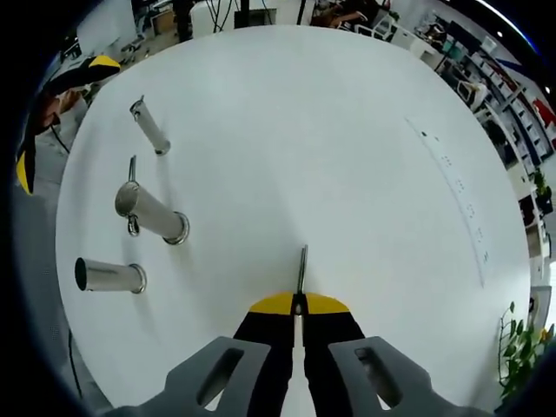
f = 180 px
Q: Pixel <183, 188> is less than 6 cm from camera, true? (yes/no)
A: No.
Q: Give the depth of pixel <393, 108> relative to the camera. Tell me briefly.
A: Around 21.3 cm.
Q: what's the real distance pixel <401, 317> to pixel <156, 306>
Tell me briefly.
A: Estimated: 20.8 cm.
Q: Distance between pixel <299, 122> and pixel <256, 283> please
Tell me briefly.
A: Looks like 15.5 cm.
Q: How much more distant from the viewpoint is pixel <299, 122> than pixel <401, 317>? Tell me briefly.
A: By about 5.0 cm.
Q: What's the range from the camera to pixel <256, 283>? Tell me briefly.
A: Its depth is about 12.2 cm.
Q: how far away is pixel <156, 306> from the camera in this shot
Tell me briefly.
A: Its depth is about 10.3 cm.
